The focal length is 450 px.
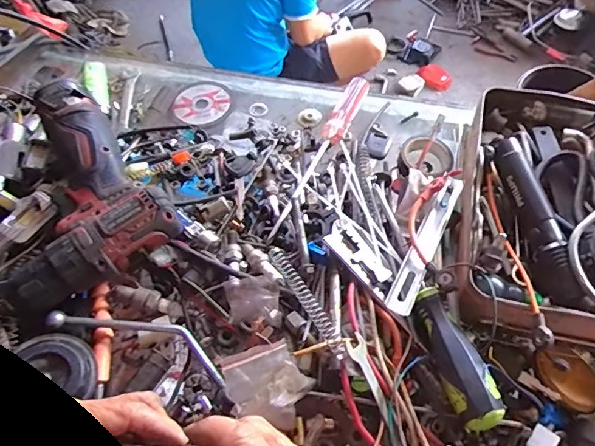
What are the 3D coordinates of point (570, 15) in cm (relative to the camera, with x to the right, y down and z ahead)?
(124.5, -94.6, 196.3)

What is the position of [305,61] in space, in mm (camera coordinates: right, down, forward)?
(28, -542, 1514)

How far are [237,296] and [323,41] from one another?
132.1 centimetres

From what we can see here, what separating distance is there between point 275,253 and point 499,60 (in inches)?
76.81

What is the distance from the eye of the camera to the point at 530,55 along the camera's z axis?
191.7cm

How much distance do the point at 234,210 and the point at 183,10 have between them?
2.243 meters

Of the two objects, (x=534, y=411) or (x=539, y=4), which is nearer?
(x=534, y=411)

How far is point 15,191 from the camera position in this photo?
468 millimetres

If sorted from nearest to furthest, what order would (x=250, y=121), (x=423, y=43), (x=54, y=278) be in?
(x=54, y=278) < (x=250, y=121) < (x=423, y=43)

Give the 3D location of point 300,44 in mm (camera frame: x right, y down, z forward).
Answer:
(12, -604, 1523)

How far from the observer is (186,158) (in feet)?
1.636

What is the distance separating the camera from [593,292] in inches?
12.65

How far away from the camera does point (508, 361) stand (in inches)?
14.04

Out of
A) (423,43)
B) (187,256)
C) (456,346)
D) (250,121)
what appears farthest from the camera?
(423,43)

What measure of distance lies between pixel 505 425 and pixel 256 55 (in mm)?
1387

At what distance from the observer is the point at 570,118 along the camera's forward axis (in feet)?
1.467

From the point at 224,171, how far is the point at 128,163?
0.110 meters

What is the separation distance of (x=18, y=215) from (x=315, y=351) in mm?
302

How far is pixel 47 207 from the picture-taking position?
1.420 ft

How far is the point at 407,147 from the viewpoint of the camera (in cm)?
47.2

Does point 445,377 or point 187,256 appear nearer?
point 445,377

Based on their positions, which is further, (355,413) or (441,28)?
(441,28)

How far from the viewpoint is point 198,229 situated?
441 millimetres
